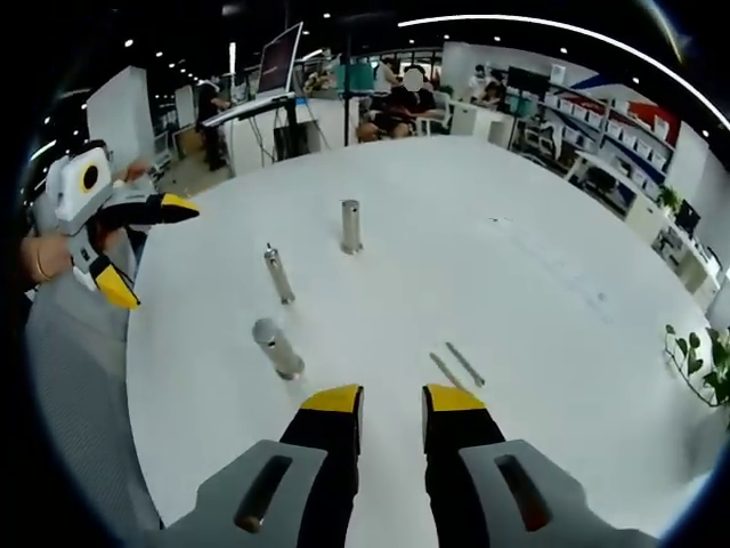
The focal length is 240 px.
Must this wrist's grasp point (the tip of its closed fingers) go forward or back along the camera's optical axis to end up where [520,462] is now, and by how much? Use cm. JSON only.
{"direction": "back", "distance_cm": 8.8}

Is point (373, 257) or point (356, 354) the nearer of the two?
point (356, 354)

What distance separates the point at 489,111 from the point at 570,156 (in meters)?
2.001

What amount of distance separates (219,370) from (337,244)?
0.204 meters

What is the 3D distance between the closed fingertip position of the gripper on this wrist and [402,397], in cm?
6.4

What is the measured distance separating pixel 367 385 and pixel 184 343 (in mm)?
202

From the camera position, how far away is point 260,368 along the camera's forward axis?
186 millimetres

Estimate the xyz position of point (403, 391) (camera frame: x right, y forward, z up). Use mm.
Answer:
(19, 181, -91)

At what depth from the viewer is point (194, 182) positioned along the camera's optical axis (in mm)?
2360

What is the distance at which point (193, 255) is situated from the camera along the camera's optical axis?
11.25 inches

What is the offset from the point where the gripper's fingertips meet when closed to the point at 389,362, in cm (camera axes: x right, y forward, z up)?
(0.4, 7.4, -1.0)

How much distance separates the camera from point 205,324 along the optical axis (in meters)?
0.209

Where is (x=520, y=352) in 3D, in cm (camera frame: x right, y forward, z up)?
(14.0, 20.4, -7.3)

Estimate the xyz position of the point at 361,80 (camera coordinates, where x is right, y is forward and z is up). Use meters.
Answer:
(-0.138, 1.312, 1.434)

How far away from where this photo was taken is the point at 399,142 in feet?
2.190

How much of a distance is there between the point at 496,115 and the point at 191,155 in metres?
5.363

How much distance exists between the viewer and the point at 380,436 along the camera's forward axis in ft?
0.507

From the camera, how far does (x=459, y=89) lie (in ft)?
11.772

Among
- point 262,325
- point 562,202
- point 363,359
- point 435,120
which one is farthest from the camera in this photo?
point 435,120

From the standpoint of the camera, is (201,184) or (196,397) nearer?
(196,397)

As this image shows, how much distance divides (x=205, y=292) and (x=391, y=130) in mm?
2184

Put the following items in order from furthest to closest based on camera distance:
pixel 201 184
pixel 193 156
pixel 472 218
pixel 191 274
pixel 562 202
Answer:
pixel 193 156, pixel 201 184, pixel 562 202, pixel 472 218, pixel 191 274

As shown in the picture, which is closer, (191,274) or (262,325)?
(262,325)

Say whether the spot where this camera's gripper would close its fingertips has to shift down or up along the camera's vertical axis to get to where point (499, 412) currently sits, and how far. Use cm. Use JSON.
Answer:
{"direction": "down", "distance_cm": 5.2}

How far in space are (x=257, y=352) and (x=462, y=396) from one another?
0.613ft

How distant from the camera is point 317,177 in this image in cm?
45.6

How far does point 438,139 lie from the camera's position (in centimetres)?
73.5
